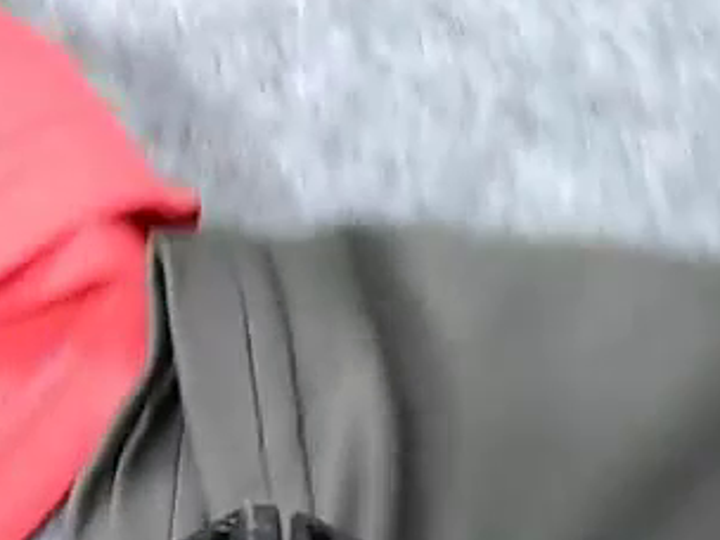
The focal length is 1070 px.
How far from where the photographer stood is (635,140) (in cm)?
20.7

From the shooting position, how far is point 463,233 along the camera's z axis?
200mm

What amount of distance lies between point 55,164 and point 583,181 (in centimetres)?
9.6

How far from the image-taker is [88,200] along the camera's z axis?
0.569 feet

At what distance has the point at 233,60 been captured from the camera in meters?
0.20

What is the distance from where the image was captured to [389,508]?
174mm

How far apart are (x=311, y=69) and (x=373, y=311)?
48 millimetres

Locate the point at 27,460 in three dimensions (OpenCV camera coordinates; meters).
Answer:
(-0.056, 0.032, 0.178)

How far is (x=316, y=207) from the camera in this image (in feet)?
0.65

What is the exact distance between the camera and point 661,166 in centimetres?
20.6

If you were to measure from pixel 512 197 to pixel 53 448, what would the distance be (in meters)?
0.09

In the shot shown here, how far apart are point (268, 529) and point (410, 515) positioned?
61 mm

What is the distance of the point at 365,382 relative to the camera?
7.07 inches

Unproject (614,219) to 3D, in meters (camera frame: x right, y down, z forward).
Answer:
(0.047, -0.009, 0.204)

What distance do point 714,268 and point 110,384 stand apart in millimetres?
110

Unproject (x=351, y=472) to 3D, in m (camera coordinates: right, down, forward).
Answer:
(-0.001, 0.033, 0.174)

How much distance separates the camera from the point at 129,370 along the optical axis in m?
0.18
